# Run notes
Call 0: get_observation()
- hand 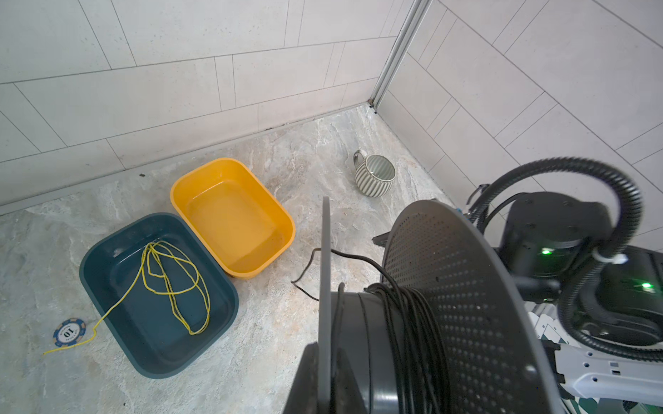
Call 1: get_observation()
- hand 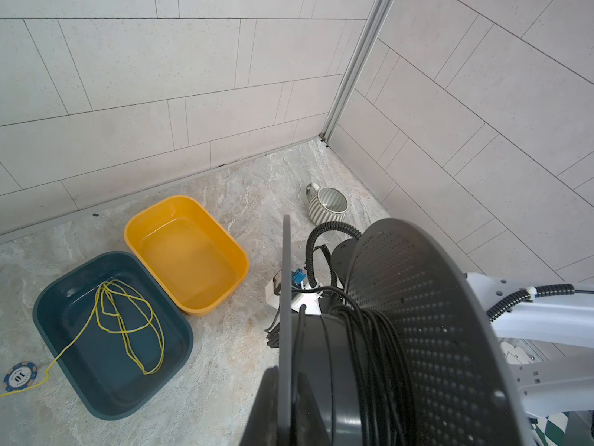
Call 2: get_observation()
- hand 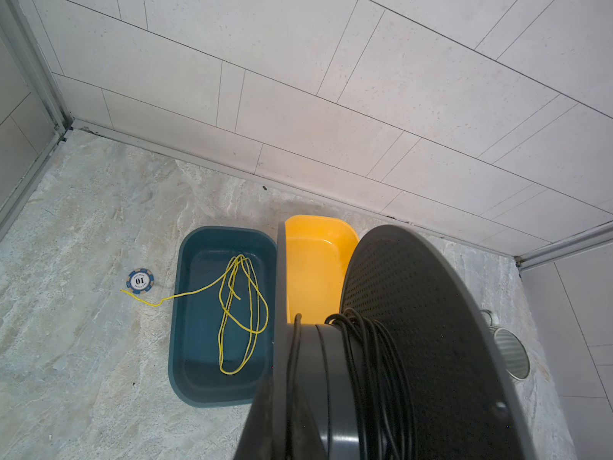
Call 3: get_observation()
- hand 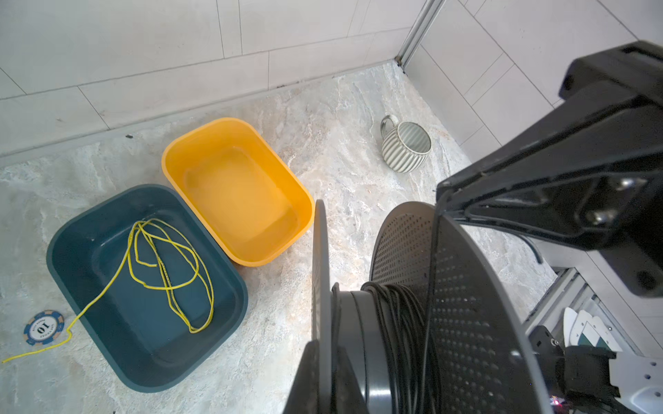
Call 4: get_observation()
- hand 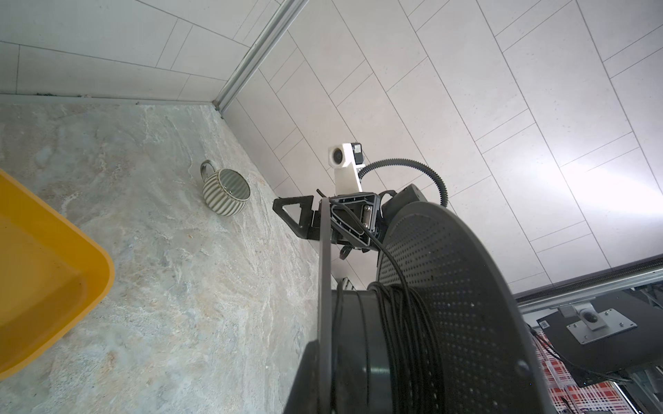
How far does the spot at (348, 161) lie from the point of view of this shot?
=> 13.2 inches
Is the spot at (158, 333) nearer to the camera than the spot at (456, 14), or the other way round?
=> the spot at (158, 333)
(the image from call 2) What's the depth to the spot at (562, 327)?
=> 27.9 inches
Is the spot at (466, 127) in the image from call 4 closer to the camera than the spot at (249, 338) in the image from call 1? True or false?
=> false
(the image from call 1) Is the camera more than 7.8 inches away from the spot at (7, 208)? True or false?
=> true
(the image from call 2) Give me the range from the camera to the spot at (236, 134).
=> 20.3 inches
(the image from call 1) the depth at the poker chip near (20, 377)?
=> 13.7 inches
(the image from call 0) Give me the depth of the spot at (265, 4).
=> 18.5 inches
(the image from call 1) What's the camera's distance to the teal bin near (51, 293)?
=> 14.9 inches
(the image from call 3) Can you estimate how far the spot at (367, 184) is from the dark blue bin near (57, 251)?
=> 20.0 inches
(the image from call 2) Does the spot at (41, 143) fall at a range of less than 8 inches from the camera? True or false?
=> false
